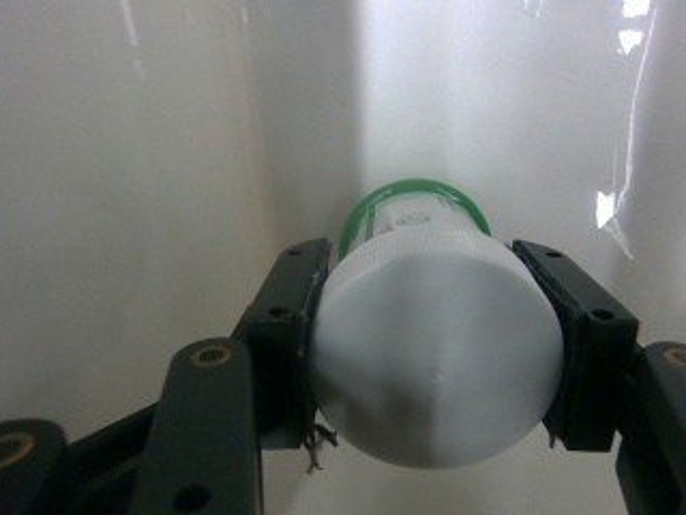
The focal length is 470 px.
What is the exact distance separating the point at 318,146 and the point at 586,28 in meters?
0.08

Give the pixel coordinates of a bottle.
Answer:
(438, 355)

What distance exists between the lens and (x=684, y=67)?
0.12m

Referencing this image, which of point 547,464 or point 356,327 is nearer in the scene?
point 356,327

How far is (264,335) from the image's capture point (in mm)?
76

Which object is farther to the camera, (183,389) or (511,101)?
(511,101)

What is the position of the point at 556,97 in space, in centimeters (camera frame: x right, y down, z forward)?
(6.0, -4.5, 12.7)

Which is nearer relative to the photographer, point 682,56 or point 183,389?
point 183,389

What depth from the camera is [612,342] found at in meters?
0.07

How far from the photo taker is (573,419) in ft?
0.25

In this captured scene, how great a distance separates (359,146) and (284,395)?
0.09 m

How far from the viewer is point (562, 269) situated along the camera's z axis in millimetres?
88

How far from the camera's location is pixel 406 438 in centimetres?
7.8

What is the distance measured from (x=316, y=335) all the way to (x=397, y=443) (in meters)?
0.02

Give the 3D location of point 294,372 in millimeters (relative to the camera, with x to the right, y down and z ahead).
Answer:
(-8, 19, 77)

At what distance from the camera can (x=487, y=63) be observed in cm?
12.6

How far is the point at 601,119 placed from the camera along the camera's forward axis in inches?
5.02

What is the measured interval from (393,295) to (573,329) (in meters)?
0.03
